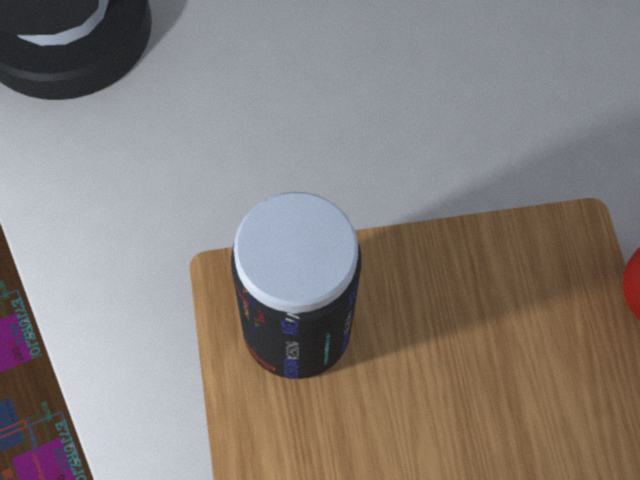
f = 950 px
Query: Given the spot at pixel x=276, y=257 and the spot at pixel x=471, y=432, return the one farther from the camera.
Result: The spot at pixel x=471, y=432
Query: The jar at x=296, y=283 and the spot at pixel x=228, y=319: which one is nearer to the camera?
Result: The jar at x=296, y=283
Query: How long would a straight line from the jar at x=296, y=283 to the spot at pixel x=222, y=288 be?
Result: 0.170 metres
